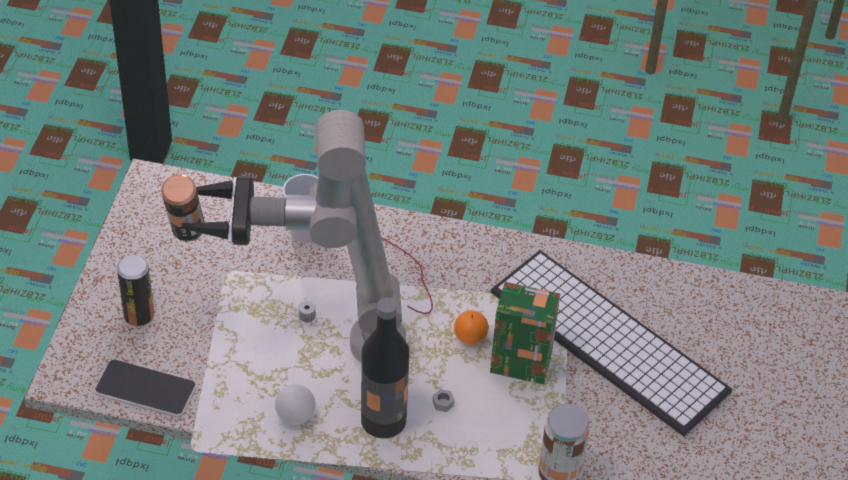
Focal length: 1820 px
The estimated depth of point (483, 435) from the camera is 9.8 feet.
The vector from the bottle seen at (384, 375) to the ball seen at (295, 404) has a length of 0.6 feet.
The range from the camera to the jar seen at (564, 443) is 9.3 feet.
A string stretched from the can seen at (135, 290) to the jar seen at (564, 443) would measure 2.5 feet.
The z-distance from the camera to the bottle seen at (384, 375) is 9.4 feet.
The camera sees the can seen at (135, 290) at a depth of 10.0 feet.
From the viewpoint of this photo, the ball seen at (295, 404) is 9.7 feet away.
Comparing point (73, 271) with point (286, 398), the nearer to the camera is point (286, 398).
